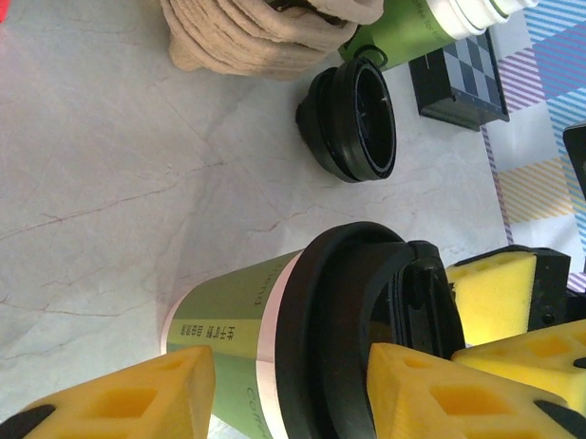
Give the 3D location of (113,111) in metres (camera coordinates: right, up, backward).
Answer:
(-0.093, 0.056, -0.191)

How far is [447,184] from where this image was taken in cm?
45.0

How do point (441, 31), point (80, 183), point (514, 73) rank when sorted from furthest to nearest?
point (514, 73), point (441, 31), point (80, 183)

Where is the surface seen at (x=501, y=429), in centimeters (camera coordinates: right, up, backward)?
(3.2, -3.2, -5.7)

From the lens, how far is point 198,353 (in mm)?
82

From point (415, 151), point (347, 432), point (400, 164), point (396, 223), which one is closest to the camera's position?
point (347, 432)

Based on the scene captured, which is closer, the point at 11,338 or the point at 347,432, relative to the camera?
the point at 347,432

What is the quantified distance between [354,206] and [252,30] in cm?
18.0

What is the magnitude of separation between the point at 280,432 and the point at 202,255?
0.404 ft

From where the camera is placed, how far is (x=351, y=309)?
0.329 ft

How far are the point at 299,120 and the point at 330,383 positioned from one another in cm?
21.5

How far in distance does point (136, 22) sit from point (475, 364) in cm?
23.4

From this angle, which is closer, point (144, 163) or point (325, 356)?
point (325, 356)

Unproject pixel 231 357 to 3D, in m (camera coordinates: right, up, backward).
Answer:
(-0.021, -0.047, -0.124)

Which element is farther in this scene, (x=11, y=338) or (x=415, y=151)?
(x=415, y=151)

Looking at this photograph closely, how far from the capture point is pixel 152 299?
0.187m

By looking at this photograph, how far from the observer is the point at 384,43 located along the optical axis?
29.3cm

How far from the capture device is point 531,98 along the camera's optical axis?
0.580 m

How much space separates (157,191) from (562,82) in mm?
616

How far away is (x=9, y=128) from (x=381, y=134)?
251 millimetres

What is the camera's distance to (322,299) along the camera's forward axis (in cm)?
10.7

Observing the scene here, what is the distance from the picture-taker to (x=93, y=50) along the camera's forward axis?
18.9cm

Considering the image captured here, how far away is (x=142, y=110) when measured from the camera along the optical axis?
0.202 m
